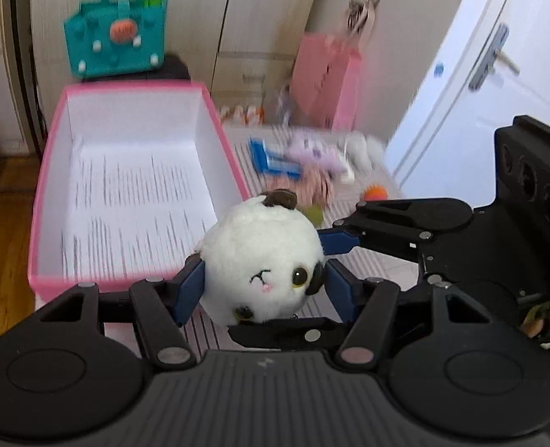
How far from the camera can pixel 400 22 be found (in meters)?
0.67

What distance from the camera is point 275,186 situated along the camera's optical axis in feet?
1.56

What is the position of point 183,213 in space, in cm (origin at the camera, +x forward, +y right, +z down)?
(39.4, -11.8, -1.2)

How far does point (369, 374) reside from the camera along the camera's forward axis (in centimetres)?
5.7

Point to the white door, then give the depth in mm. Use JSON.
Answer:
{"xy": [507, 73], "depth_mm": 662}

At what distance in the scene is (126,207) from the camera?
371 millimetres

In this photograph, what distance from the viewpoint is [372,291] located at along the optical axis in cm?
10.8

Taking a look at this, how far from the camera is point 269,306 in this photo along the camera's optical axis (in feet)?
0.44

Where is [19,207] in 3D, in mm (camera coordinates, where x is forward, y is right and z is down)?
(952, -1029, -34)

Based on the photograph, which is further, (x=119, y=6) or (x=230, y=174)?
(x=119, y=6)

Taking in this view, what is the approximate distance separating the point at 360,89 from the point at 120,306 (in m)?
0.96

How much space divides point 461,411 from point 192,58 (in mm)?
1226

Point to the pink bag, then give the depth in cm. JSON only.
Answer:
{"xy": [328, 84], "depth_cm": 90.8}

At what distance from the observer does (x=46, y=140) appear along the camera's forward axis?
43.71 inches

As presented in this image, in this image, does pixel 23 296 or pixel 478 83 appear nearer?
pixel 478 83

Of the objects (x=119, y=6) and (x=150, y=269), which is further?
(x=119, y=6)

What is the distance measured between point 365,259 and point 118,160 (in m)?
0.39

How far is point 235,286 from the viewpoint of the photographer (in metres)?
0.13

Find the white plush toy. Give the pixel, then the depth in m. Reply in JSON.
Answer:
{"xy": [261, 256], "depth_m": 0.133}

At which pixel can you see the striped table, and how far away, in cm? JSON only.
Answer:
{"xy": [364, 264], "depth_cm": 43.1}

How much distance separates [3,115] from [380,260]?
148.7 centimetres
